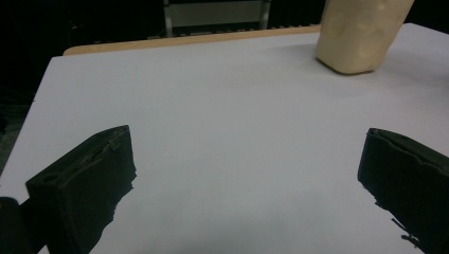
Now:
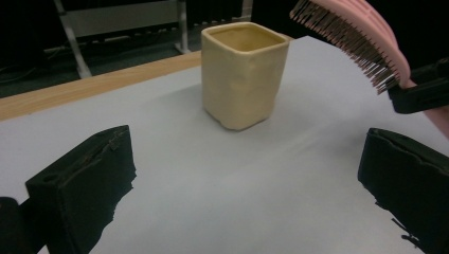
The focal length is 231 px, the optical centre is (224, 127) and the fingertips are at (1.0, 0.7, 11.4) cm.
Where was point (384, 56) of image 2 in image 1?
out of view
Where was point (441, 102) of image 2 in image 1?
out of view
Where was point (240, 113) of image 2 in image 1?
[356, 55]
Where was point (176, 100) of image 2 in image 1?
[288, 51]
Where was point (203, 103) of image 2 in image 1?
[316, 52]
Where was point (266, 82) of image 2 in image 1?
[387, 28]
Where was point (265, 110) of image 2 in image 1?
[376, 60]
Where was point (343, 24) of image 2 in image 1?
out of view
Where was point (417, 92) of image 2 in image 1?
out of view
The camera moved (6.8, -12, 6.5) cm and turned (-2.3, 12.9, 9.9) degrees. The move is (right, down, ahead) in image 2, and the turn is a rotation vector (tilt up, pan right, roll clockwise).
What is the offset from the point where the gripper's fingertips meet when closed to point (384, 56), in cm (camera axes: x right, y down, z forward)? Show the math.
Same point in image 1: out of view, so can't triangulate
Estimated depth ≈ 18.4 cm
Right of the camera ≈ 12.9 cm
Down from the camera ≈ -5.7 cm
Offset = (right, down, depth) − fingertips = (12.9, -5.7, 18.4) − (1.0, 0.7, 11.4) = (11.9, -6.4, 7.0) cm
Would closing now pinch that exact spot? no
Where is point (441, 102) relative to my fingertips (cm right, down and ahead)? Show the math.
Same point in image 1: out of view, so can't triangulate
Estimated depth ≈ 19.2 cm
Right of the camera ≈ 18.2 cm
Down from the camera ≈ -2.1 cm
Offset = (right, down, depth) − fingertips = (18.2, -2.1, 19.2) − (1.0, 0.7, 11.4) = (17.2, -2.8, 7.8) cm
Would closing now pinch that exact spot? no
